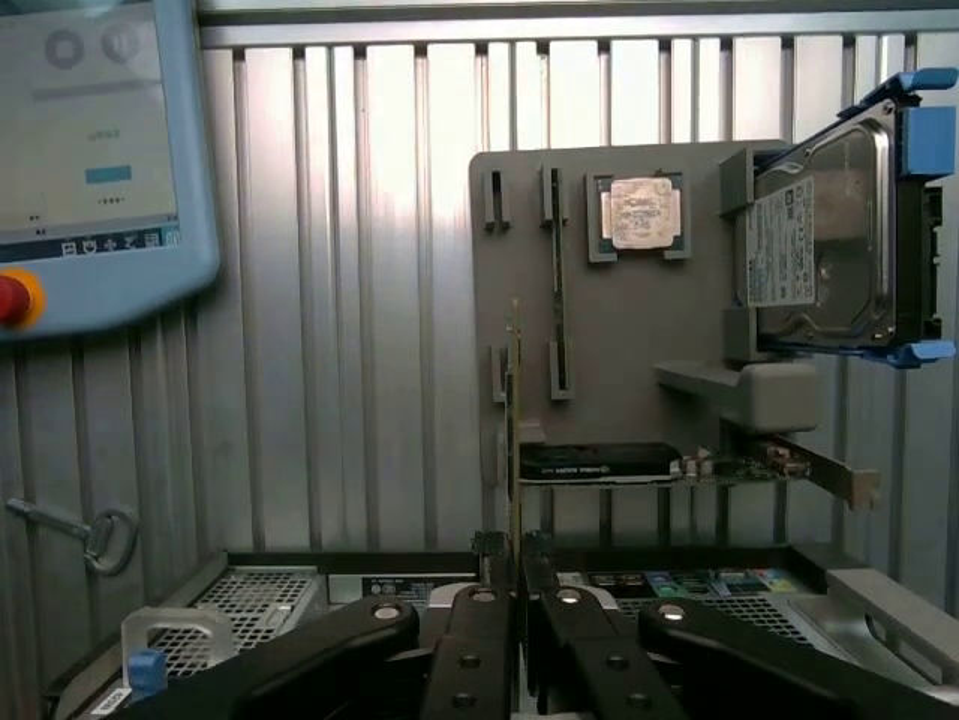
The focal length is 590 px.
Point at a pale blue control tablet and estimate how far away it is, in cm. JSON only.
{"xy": [108, 216], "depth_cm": 35.5}
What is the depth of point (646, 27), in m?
0.379
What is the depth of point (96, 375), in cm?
39.2
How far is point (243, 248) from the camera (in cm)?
38.9
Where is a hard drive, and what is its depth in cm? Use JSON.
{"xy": [836, 273], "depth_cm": 26.6}
